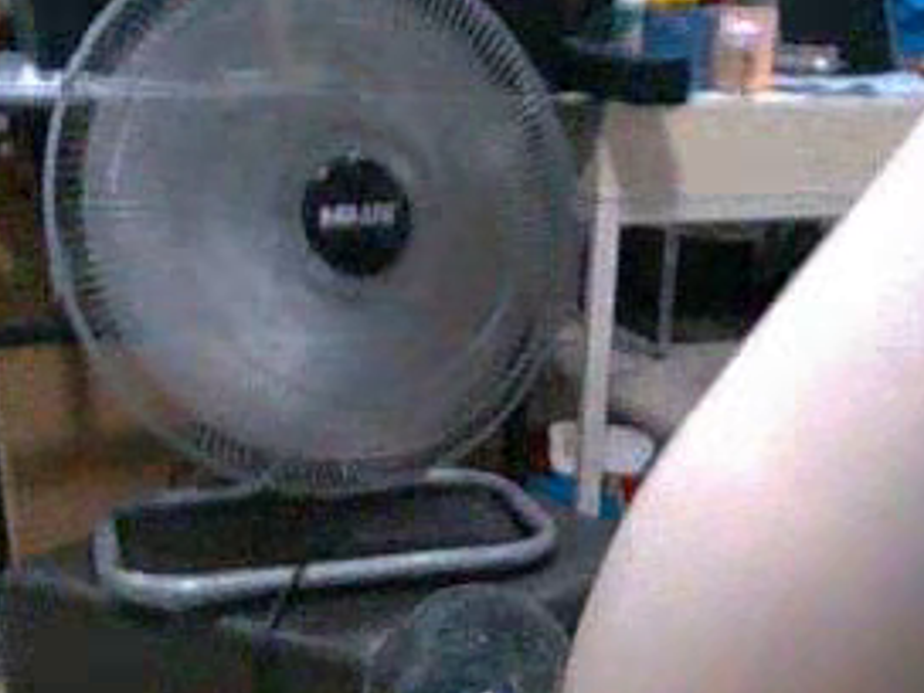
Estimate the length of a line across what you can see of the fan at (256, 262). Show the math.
True size ≈ 40.8 cm
Endpoints: (58, 285), (574, 226)
Apparent size = √((574 - 58)² + (285 - 226)²) = 519 px
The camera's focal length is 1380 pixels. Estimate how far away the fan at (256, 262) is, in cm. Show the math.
Distance = focal length · true size / apparent size = 1380 · 40.8 / 519 = 108.5 cm
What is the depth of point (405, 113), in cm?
105.0
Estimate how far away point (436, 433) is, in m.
1.138
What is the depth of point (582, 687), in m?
0.065
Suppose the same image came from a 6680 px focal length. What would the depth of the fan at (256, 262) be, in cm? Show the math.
Distance = focal length · true size / apparent size = 6680 · 40.8 / 519 = 525.1 cm
